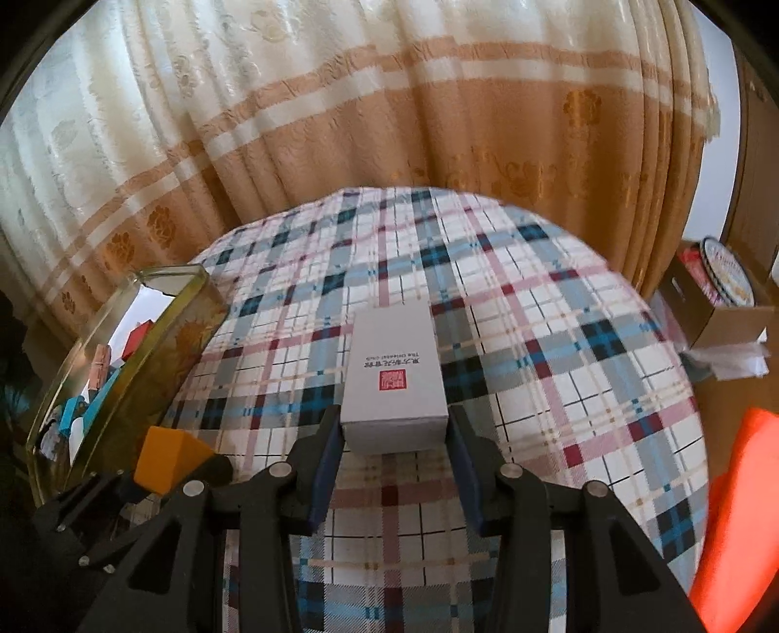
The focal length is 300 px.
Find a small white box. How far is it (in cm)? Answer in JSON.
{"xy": [393, 409], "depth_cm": 10.7}
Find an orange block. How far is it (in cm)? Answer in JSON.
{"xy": [171, 454], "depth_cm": 11.2}
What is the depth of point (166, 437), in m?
0.119
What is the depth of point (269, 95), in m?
0.268
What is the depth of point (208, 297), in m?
0.219
